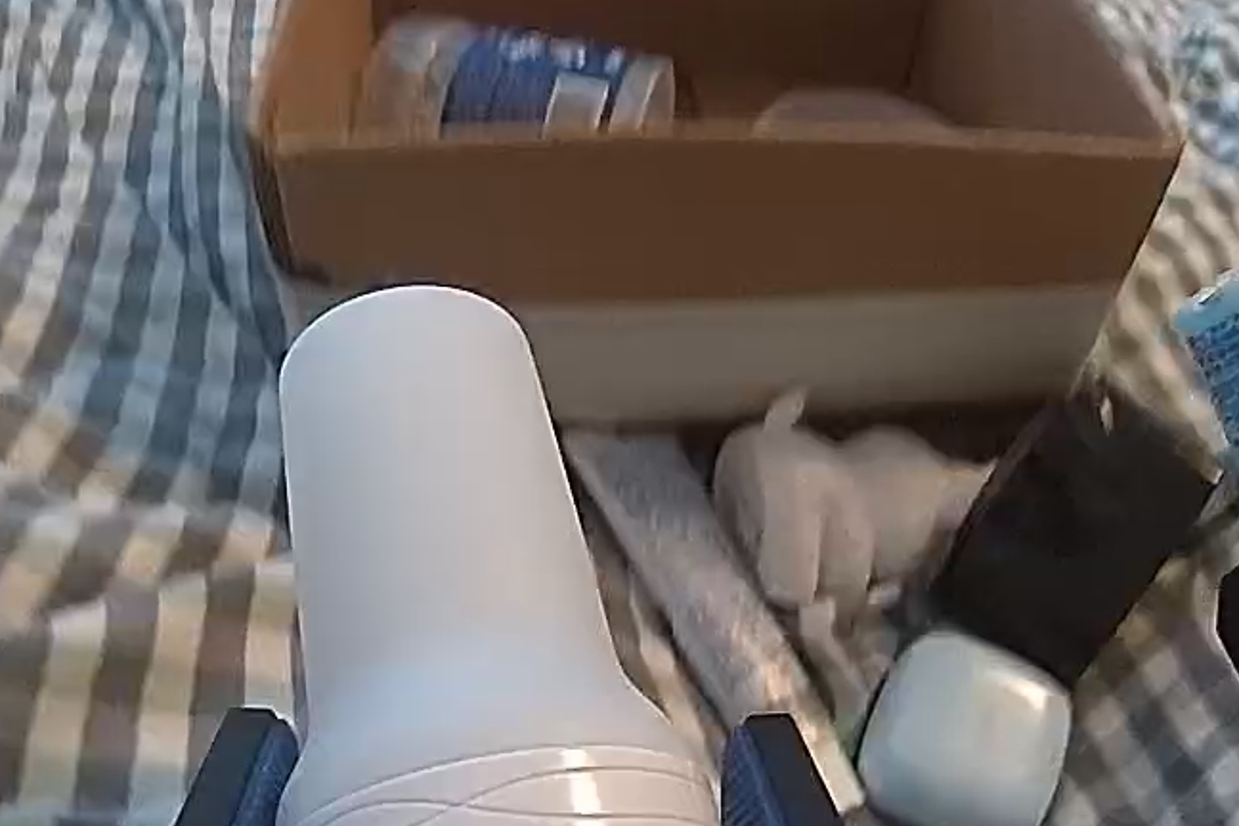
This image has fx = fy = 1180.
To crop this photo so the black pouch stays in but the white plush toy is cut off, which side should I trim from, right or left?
left
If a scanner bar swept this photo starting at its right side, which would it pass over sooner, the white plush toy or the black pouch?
the black pouch
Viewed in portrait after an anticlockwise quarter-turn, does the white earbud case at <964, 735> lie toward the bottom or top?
top
